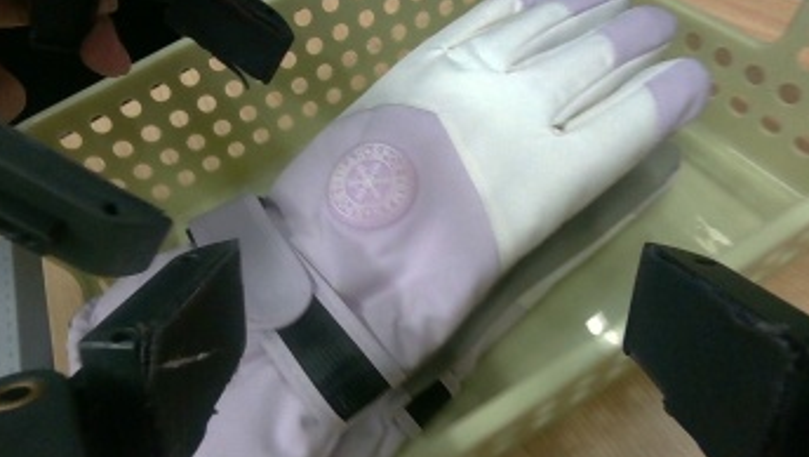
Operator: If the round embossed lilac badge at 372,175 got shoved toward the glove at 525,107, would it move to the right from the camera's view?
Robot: yes
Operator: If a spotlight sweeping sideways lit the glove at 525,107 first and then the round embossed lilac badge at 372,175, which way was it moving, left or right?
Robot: left
